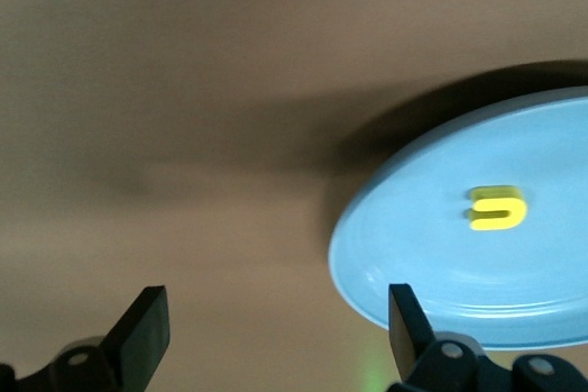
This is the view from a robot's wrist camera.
(1) Does a rightward nudge carry the blue plate located at (575, 283) away from the centre or toward the centre of the image? Answer in JSON.
Solution: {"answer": "away from the centre"}
(2) If the image were mirrored left to right before planning, on which side, left or right, would the blue plate located at (575, 283) appear? Answer in JSON.
Solution: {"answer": "left"}
